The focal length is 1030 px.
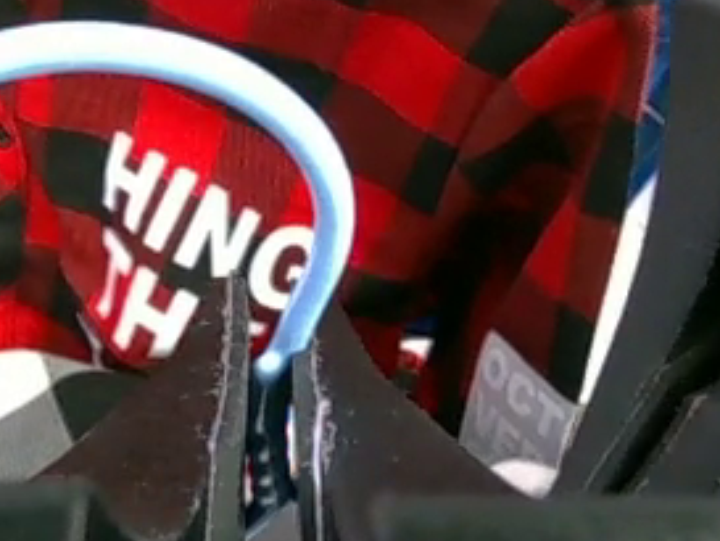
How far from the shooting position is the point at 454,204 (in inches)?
14.40

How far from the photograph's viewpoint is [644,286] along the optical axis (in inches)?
6.99

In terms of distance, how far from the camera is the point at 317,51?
0.36 m

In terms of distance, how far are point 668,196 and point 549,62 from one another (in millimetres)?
155

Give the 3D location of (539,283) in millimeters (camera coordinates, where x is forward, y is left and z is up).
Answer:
(320, -54, -3)

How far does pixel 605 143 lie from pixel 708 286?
0.15m

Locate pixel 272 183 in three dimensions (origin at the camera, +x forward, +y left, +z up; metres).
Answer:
(0.359, 0.031, 0.031)

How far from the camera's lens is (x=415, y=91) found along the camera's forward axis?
0.35m

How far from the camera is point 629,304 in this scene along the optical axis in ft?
0.59

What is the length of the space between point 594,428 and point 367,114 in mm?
198

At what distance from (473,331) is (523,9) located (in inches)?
4.36

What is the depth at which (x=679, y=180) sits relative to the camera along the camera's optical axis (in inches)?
6.56

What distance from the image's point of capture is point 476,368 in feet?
1.17

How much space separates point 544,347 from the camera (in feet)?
1.04

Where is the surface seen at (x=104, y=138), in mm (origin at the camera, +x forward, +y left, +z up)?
(369, 94, 48)

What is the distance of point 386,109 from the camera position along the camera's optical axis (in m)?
0.36
